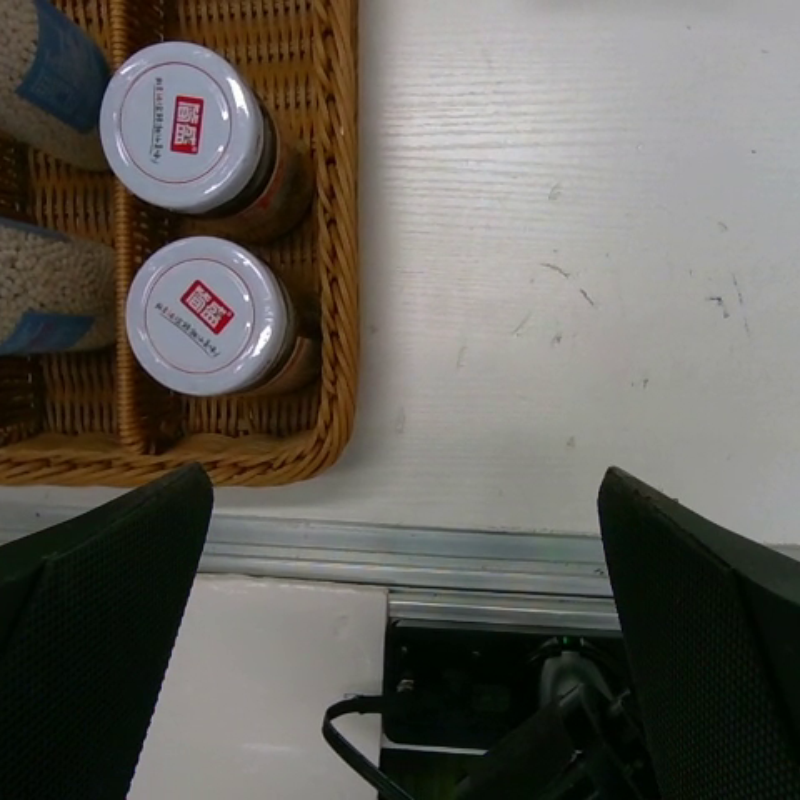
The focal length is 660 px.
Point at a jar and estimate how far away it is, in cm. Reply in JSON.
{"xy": [190, 140], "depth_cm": 24.5}
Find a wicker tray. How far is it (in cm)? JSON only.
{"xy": [80, 417], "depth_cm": 36.0}
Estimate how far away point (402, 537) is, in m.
0.362
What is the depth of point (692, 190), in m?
0.334
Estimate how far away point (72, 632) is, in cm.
9.4
